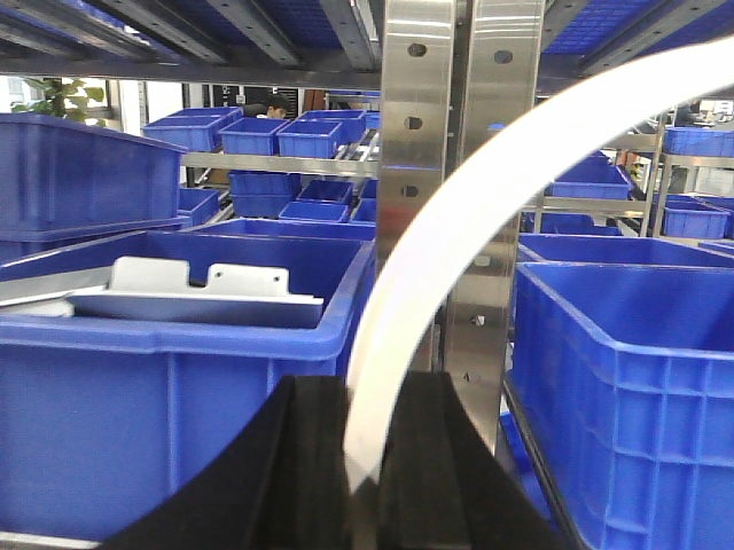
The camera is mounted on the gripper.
[INFO] camera depth of the pipe seen at (x=401, y=311): 103 mm
[INFO] depth of pixel (x=703, y=281): 717 mm
[INFO] the steel post seen at (x=419, y=172) or pixel (x=544, y=438) in front: The steel post seen at (x=419, y=172)
